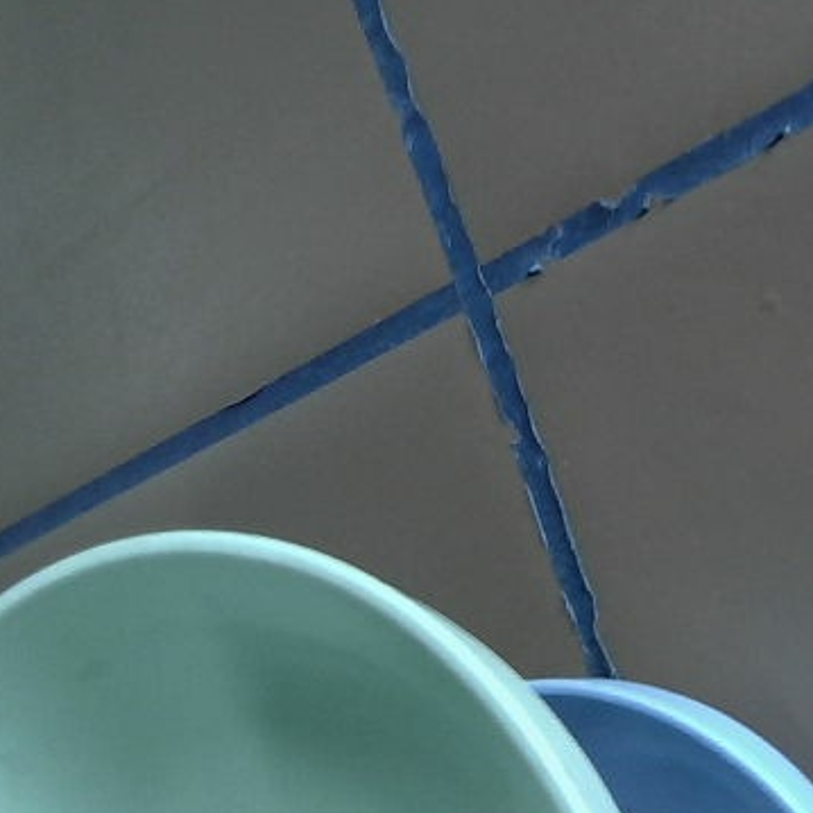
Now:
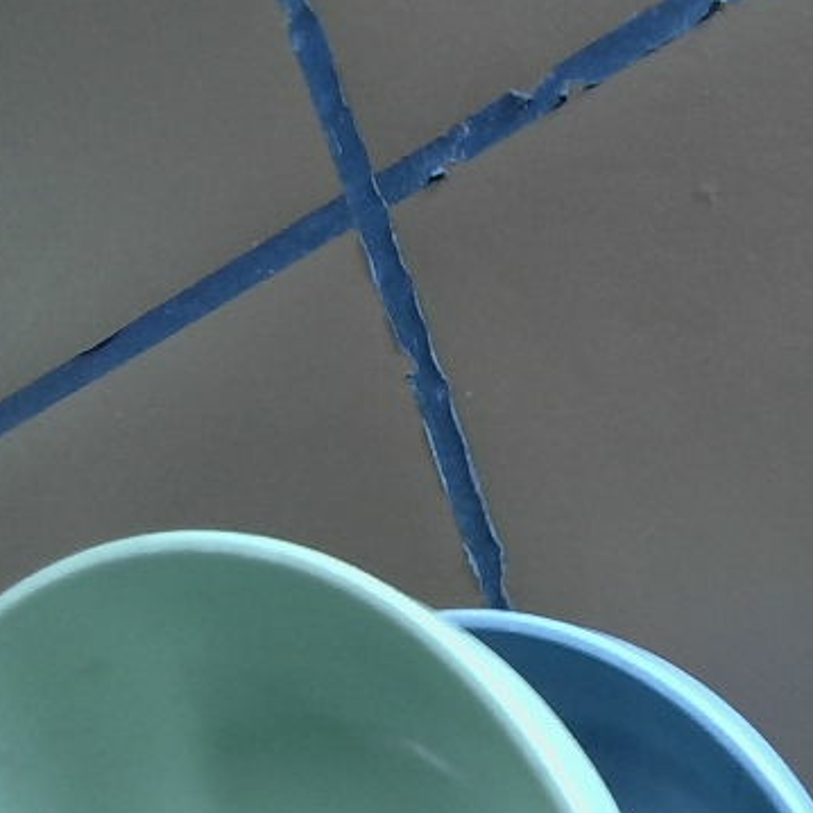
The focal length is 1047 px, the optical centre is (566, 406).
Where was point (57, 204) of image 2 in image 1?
[203, 275]
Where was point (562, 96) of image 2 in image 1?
[644, 207]
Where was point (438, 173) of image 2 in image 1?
[535, 269]
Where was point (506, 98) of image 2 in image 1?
[594, 206]
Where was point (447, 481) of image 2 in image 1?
[547, 538]
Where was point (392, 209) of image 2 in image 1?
[496, 298]
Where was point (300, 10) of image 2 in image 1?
[410, 114]
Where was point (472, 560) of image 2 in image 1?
[569, 605]
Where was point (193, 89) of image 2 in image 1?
[319, 179]
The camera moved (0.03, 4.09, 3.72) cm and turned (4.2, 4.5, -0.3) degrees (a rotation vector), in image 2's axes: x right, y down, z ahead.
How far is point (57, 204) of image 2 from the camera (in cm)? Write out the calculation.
In image 1: (203, 275)
Lens distortion: small
Without the rotation = (203, 275) rotated by (-4.2, -4.5, 0.3) degrees = (111, 347)
Shift in y = 347 − 204 = 143 px
Pixels from centre = 347 − 406 = -59 px
Depth = (focal length × move down − pixels from centre × move ahead) / shift = (1047 × 4.09 − (-59) × 3.72) / 143 = (4282.23 − (-219.48)) / 143 = 4501.71 / 143 = 31.5 cm
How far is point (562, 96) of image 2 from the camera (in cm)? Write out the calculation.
In image 1: (644, 207)
Lens distortion: small
Without the rotation = (644, 207) rotated by (-4.2, -4.5, 0.3) degrees = (562, 286)
Shift in y = 286 − 96 = 190 px
Pixels from centre = 286 − 406 = -120 px
Depth = (focal length × move down − pixels from centre × move ahead) / shift = (1047 × 4.09 − (-120) × 3.72) / 190 = (4282.23 − (-446.4)) / 190 = 4728.63 / 190 = 24.9 cm
